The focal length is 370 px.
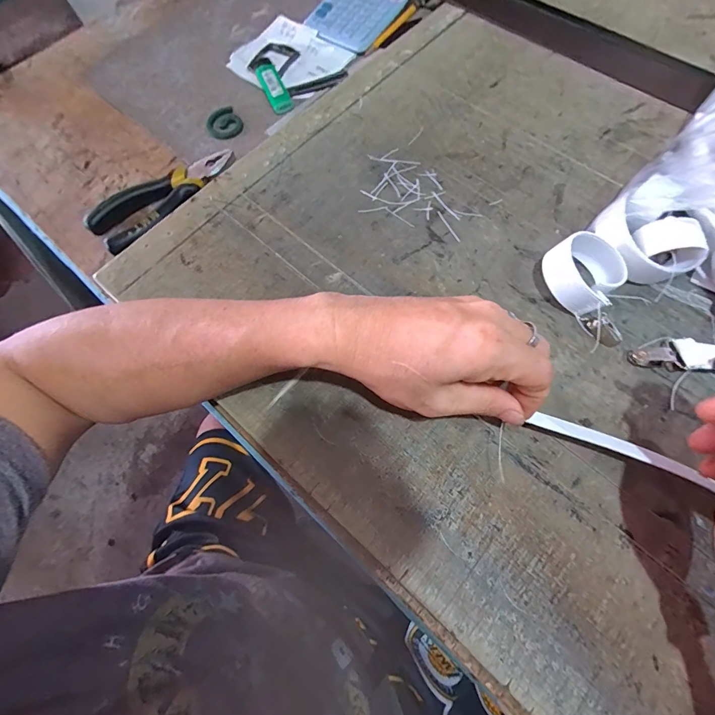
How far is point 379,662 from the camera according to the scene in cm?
43.7

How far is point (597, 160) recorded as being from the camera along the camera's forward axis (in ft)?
1.159

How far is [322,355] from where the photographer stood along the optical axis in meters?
0.216

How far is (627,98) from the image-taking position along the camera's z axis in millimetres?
377

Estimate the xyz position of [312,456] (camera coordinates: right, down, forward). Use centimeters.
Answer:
(-3.3, 7.2, 26.7)

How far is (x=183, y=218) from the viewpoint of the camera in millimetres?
345

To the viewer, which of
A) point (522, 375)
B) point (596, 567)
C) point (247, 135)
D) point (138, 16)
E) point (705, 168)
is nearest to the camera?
point (522, 375)

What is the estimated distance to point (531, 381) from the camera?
0.679 ft

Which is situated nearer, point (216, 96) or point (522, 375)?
point (522, 375)

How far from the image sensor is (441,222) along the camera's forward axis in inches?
13.17

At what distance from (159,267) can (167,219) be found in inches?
2.12

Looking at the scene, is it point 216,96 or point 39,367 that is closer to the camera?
point 39,367

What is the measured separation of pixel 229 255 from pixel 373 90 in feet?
0.812

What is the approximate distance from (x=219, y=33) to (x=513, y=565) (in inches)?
26.09

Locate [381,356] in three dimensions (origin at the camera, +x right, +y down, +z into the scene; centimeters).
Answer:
(1.4, -0.1, 20.8)

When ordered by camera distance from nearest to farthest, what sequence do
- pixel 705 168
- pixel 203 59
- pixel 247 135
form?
pixel 705 168 < pixel 247 135 < pixel 203 59

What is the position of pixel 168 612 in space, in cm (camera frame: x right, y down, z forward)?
(-14.8, 20.0, 28.8)

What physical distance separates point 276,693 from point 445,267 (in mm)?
358

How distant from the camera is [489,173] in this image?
352mm

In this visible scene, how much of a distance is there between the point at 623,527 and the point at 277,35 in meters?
0.630

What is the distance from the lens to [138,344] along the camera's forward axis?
23.4 centimetres

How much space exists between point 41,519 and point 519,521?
135.6 cm

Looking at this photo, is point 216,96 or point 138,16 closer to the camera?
point 216,96
